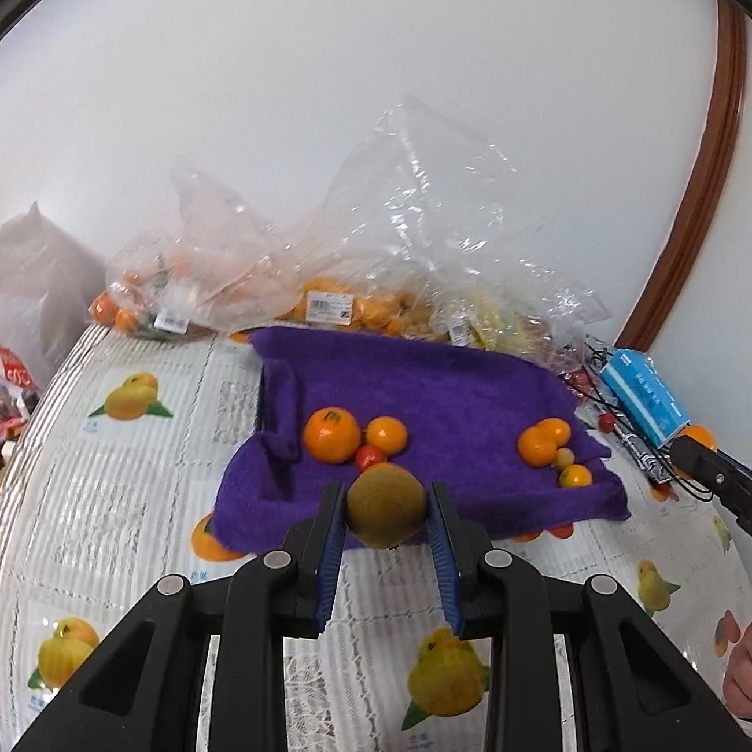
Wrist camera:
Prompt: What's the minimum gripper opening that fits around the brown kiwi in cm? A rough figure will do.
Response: 3

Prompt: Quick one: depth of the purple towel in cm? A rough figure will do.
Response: 40

